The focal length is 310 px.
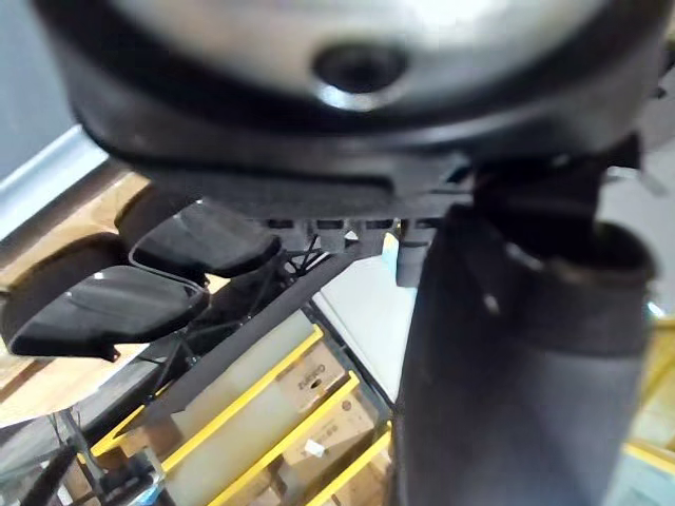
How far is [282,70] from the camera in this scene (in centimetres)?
4.4

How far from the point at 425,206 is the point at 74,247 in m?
0.369

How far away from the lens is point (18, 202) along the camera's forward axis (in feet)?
0.814

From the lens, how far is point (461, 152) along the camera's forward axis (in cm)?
4.9

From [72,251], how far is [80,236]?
0.018 metres

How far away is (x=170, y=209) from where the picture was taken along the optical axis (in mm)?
303

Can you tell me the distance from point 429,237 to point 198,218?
36.9 centimetres

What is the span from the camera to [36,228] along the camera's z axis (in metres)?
0.273

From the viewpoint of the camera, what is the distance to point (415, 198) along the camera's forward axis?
0.064m

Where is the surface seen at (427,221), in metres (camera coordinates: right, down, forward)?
(0.021, -0.014, 0.088)

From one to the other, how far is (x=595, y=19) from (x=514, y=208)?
0.083 feet

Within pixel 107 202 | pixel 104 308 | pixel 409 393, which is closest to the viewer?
pixel 409 393

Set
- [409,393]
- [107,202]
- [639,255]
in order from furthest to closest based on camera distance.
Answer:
[107,202]
[409,393]
[639,255]

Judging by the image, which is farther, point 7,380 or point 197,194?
point 7,380

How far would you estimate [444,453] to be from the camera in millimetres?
57

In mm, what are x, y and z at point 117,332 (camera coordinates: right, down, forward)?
(-335, 87, 453)

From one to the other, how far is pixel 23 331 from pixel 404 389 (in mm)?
433

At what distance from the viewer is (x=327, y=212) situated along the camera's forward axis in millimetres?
74

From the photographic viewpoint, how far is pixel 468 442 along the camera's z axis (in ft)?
0.172

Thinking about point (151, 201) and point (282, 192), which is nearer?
point (282, 192)

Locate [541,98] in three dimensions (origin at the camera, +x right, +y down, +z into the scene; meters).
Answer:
(0.026, -0.024, 0.043)

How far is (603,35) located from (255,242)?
53.0cm

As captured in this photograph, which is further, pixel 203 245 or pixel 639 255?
pixel 203 245
